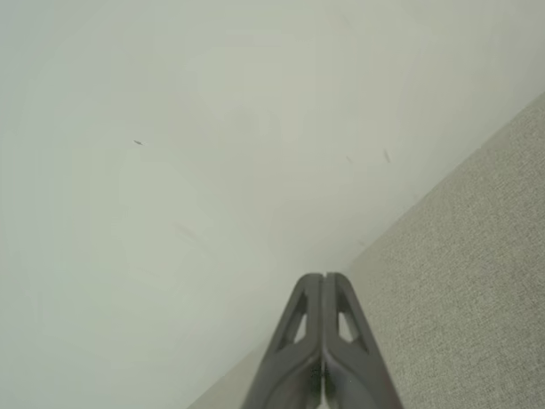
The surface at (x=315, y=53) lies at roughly 47 cm from the camera.
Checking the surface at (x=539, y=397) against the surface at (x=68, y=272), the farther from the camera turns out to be the surface at (x=68, y=272).
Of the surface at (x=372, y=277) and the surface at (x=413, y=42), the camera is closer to the surface at (x=372, y=277).
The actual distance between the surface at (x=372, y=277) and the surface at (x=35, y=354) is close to 70 cm.
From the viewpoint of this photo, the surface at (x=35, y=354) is 80 cm away.
